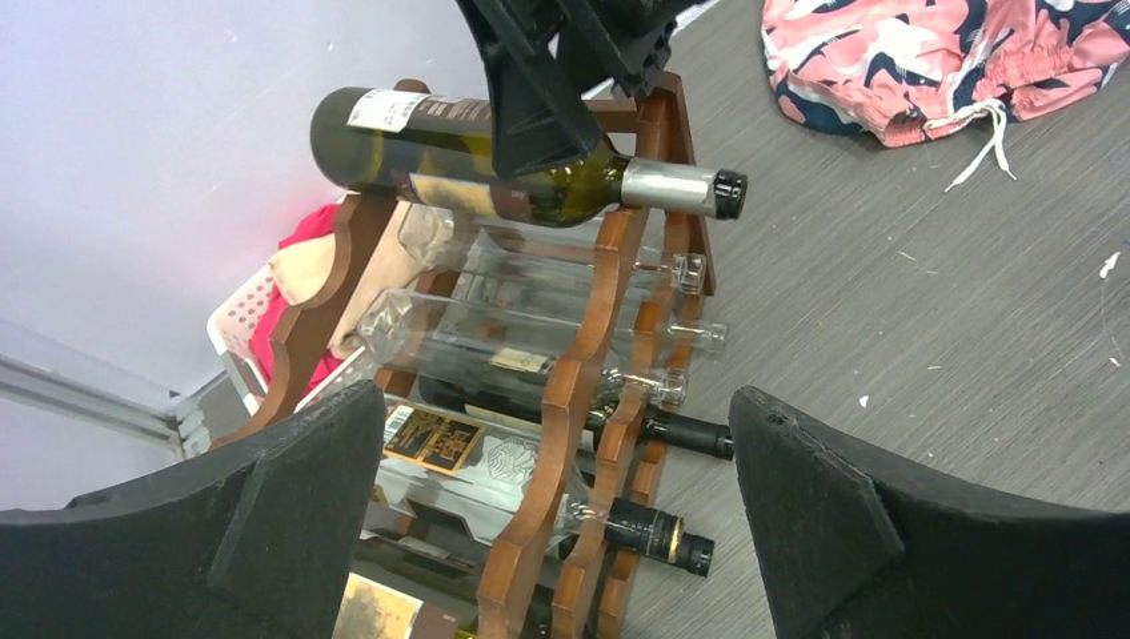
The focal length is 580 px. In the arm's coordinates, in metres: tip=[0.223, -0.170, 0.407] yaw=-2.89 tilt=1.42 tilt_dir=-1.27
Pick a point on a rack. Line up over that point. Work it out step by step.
Rack: pixel (590, 579)
Where the gripper would land: (679, 547)
Gap right in the image ≈ -0.060 m
Gap up in the image ≈ -0.014 m
Image right, in the arm's axes = (cos(yaw), sin(yaw)) = (cos(-2.89), sin(-2.89)) = (-0.969, -0.249)
Image up, in the arm's axes = (-sin(yaw), cos(yaw)) = (0.249, -0.969)
Move = gap right × image right + gap up × image up = -0.060 × (-0.969, -0.249) + (-0.014) × (0.249, -0.969) = (0.055, 0.029) m
Goal = tip + move = (0.223, -0.170) + (0.055, 0.029) = (0.278, -0.141) m
Distance to move = √(0.055² + 0.029²) = 0.062 m
Lined up to begin with (within 0.02 m)? 0.062 ≥ 0.02, so no
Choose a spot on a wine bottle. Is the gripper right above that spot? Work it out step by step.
Wine bottle: pixel (696, 435)
Where the gripper would land: (679, 547)
Gap right in the image ≈ 0.011 m
Gap up in the image ≈ 0.106 m
Image right, in the arm's axes = (cos(yaw), sin(yaw)) = (cos(-2.89), sin(-2.89)) = (-0.969, -0.249)
Image up, in the arm's axes = (-sin(yaw), cos(yaw)) = (0.249, -0.969)
Move = gap right × image right + gap up × image up = 0.011 × (-0.969, -0.249) + 0.106 × (0.249, -0.969) = (0.016, -0.105) m
Goal = tip + move = (0.223, -0.170) + (0.016, -0.105) = (0.239, -0.275) m
Distance to move = √(0.016² + (-0.105)²) = 0.106 m
Lined up (within 0.02 m)? 0.106 ≥ 0.02, so no
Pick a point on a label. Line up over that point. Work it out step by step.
Label: pixel (433, 439)
Where the gripper would land: (679, 547)
Gap right in the image ≈ -0.153 m
Gap up in the image ≈ 0.070 m
Image right, in the arm's axes = (cos(yaw), sin(yaw)) = (cos(-2.89), sin(-2.89)) = (-0.969, -0.249)
Image up, in the arm's axes = (-sin(yaw), cos(yaw)) = (0.249, -0.969)
Move = gap right × image right + gap up × image up = -0.153 × (-0.969, -0.249) + 0.070 × (0.249, -0.969) = (0.166, -0.030) m
Goal = tip + move = (0.223, -0.170) + (0.166, -0.030) = (0.389, -0.200) m
Distance to move = √(0.166² + (-0.030)²) = 0.169 m
Lined up to begin with (within 0.02 m)? 0.169 ≥ 0.02, so no
